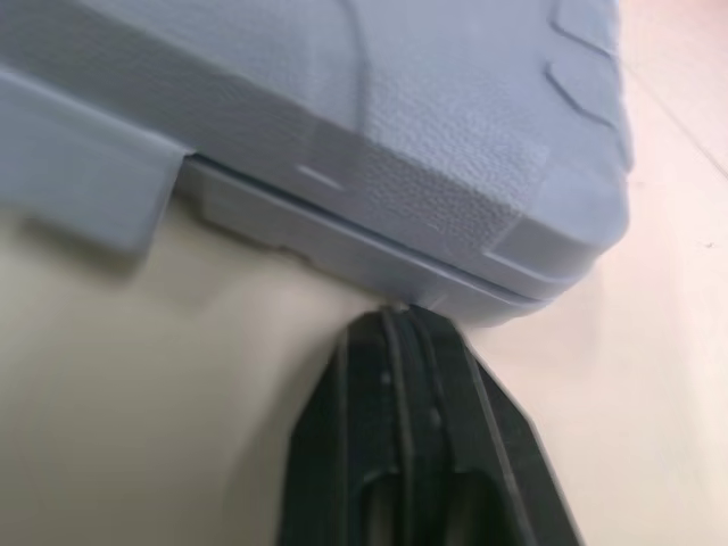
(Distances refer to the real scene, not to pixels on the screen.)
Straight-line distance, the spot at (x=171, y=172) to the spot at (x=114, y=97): 1.2 centimetres.
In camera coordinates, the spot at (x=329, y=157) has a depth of 7.0 centimetres.
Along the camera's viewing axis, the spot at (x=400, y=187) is 7.3 centimetres out.
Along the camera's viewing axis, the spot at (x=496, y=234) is 7.5 centimetres out.
